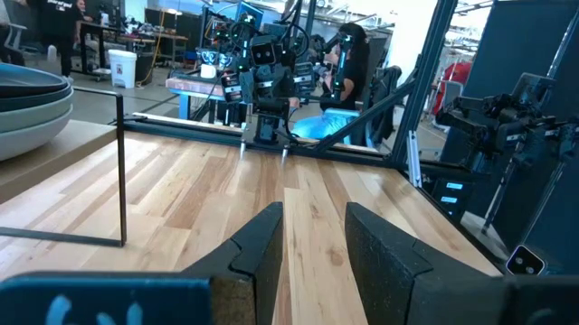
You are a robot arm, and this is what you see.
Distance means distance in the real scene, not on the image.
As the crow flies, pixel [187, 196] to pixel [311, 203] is 213 mm.
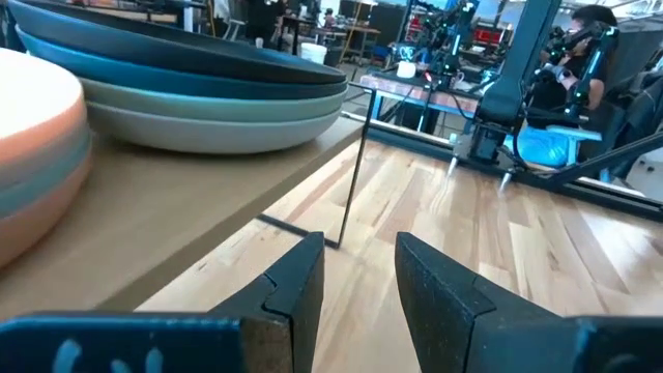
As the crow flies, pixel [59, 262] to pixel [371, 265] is 296 mm.
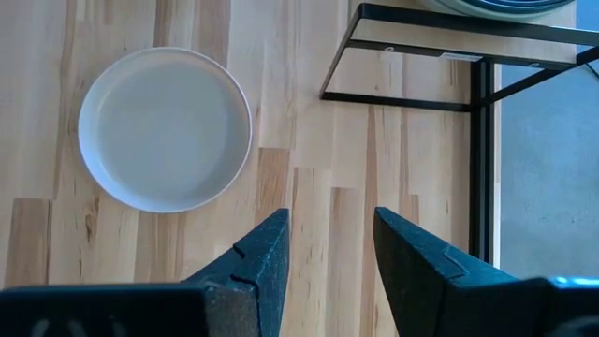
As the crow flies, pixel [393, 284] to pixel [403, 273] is 8 mm.
